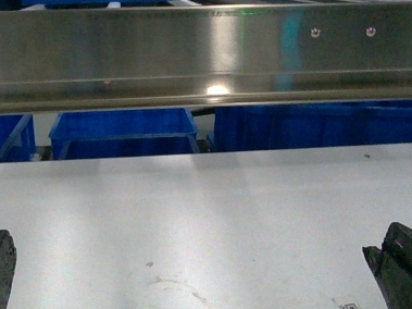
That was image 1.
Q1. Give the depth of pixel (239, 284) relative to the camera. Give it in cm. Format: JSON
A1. {"result_cm": 36.6}

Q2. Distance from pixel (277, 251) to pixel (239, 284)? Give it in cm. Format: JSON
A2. {"result_cm": 5.5}

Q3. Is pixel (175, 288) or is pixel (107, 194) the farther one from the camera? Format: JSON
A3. {"result": "pixel (107, 194)"}

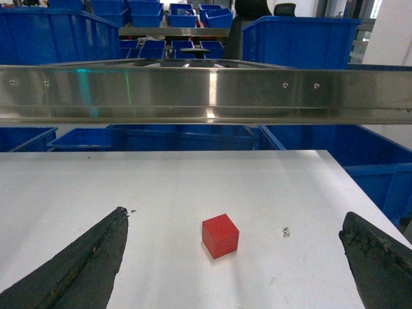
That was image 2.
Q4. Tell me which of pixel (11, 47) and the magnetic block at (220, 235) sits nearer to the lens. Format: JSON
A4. {"result": "magnetic block at (220, 235)"}

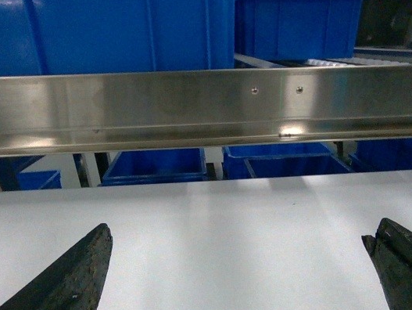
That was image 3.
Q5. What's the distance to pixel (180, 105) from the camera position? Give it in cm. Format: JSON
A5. {"result_cm": 39.8}

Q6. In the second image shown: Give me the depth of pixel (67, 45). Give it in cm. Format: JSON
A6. {"result_cm": 86.4}

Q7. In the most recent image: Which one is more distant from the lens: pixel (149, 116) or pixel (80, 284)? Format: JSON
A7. {"result": "pixel (149, 116)"}

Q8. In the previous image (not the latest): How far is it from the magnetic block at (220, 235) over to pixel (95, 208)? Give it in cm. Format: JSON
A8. {"result_cm": 20.8}

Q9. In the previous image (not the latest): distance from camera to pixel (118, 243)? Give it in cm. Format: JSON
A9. {"result_cm": 9.1}

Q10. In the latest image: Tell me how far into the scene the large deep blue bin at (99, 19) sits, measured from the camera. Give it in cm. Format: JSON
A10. {"result_cm": 37.4}

